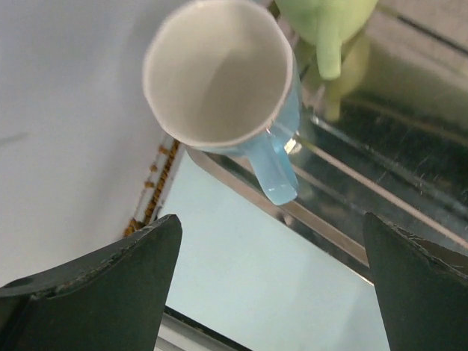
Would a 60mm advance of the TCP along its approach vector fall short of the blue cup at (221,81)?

yes

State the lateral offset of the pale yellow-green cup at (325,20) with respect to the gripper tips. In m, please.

right: 0.032

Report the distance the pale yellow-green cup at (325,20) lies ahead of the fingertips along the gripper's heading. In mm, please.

108

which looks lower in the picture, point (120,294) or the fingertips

point (120,294)

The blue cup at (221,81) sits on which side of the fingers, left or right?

left

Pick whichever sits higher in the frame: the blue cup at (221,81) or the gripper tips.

the blue cup at (221,81)

